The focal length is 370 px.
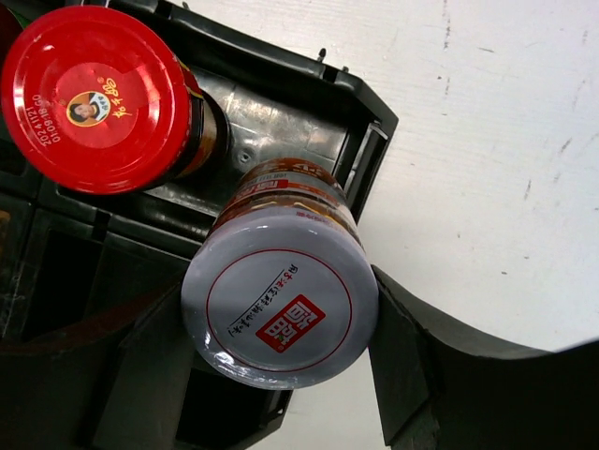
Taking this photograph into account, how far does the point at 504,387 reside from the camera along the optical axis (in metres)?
0.049

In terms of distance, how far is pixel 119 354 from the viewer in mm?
75

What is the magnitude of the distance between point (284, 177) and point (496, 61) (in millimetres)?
225

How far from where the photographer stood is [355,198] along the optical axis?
248 mm

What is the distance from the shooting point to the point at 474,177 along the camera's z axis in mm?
284

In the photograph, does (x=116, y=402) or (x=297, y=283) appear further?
(x=297, y=283)

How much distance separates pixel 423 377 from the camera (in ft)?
0.244

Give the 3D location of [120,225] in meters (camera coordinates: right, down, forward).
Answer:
(-0.096, -0.003, 0.196)

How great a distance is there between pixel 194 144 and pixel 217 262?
0.070 meters

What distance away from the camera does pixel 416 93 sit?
270 millimetres

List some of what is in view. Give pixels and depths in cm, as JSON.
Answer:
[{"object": "silver-lidded jar", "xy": [279, 295], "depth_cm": 10.7}, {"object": "red-lidded jar", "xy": [94, 98], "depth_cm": 12.9}]

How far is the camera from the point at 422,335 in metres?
0.079

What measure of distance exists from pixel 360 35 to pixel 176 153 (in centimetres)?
18.9

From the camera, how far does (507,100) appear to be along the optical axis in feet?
0.903

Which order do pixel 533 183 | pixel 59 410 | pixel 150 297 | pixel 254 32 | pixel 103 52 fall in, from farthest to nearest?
pixel 533 183 → pixel 254 32 → pixel 103 52 → pixel 150 297 → pixel 59 410

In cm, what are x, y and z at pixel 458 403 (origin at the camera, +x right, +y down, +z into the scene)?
(2.6, 2.9, 6.0)

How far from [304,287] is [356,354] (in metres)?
0.030

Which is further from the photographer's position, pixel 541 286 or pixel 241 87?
pixel 541 286
